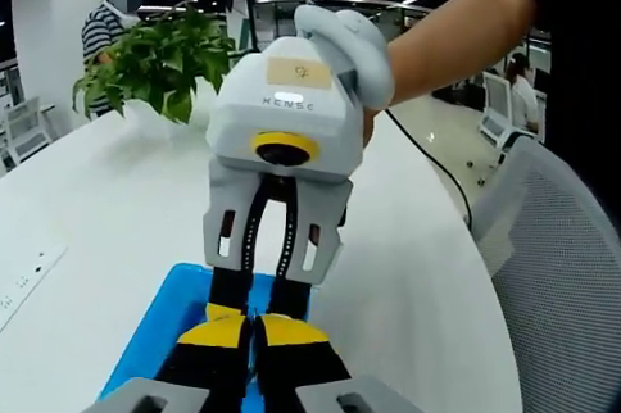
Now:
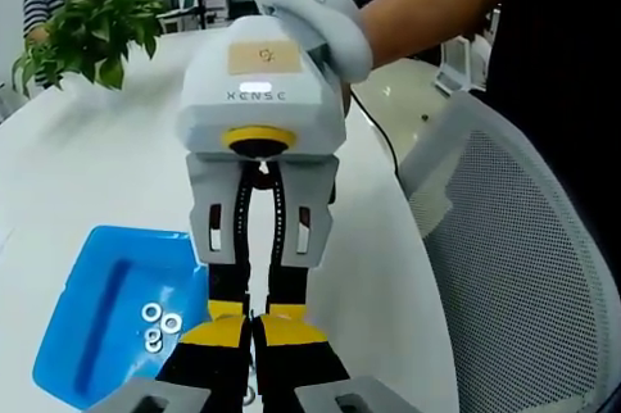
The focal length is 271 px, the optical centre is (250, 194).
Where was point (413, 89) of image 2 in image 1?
[460, 135]
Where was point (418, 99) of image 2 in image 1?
[465, 146]
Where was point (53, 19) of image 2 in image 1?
[118, 44]
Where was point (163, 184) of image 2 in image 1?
hidden
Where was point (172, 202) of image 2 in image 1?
hidden
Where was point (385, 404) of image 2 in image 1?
on the gripper
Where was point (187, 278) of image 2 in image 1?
hidden
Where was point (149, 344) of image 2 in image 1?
hidden
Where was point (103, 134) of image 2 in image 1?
[168, 166]
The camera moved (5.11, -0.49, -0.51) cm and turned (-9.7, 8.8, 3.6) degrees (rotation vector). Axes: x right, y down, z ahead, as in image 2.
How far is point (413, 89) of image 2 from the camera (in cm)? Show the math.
Match in image 1: (460, 135)
Lens distortion: too large to triangulate
Depth ≈ 283.8 cm
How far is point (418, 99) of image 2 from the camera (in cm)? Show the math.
Match in image 1: (465, 146)
Lens distortion: too large to triangulate
Depth ≈ 258.4 cm
